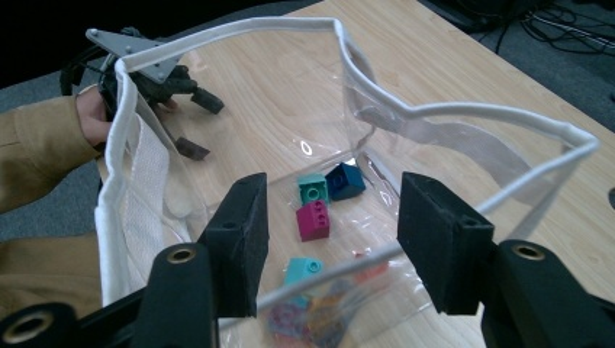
Prompt: What is the direct line distance between the teal brick at (312, 187) and point (292, 296), in m?
Response: 0.23m

Prompt: Distance between point (515, 147) and point (511, 90) please
In m, please.
Response: 0.33m

Prompt: what is the distance from camera to the teal brick at (312, 187) minus the distance to point (437, 234)
In m, please.
Response: 0.27m

Prompt: distance camera point (535, 86)
In m, please.
Response: 0.46m

